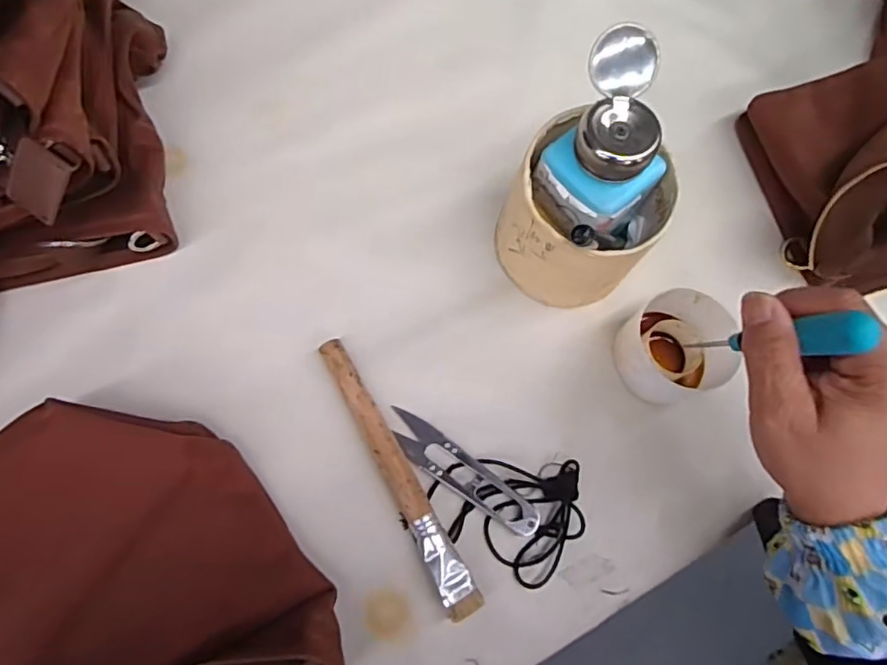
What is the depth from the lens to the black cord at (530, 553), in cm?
32.3
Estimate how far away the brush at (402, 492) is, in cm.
31.9
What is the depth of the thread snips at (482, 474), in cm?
32.8
